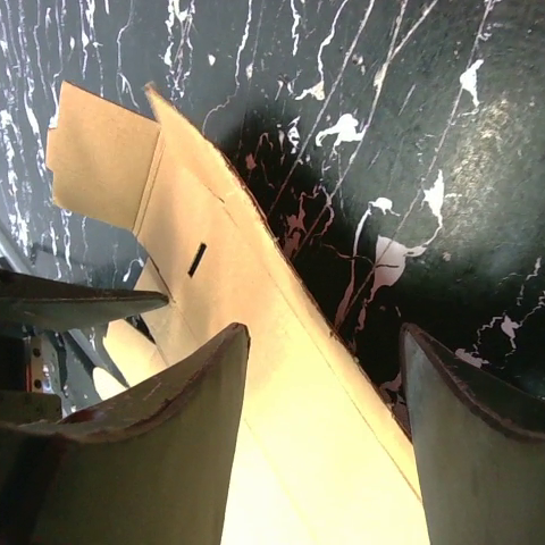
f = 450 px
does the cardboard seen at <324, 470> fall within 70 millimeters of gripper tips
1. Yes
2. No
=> 2
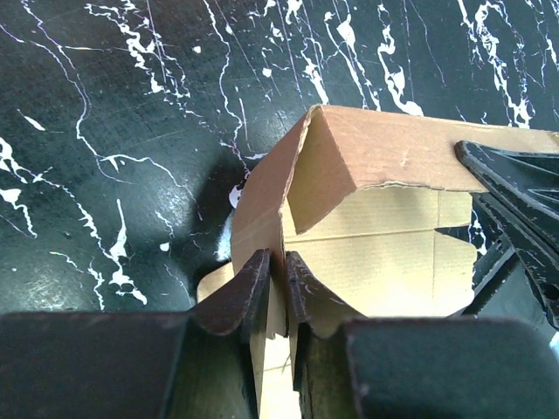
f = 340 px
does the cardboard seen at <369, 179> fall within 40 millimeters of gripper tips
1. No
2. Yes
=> 1
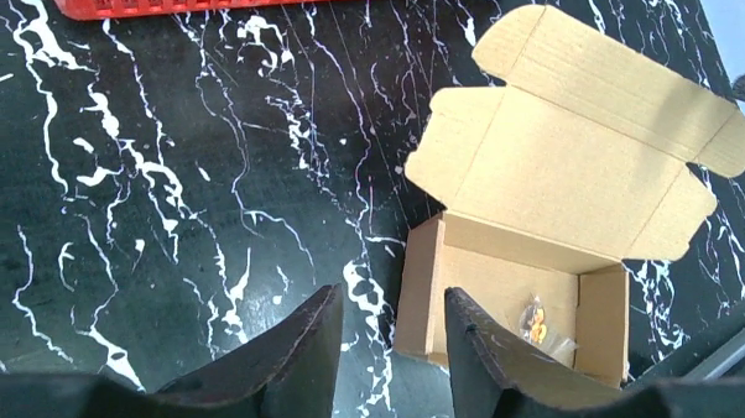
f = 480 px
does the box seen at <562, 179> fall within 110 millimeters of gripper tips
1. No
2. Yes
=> 1
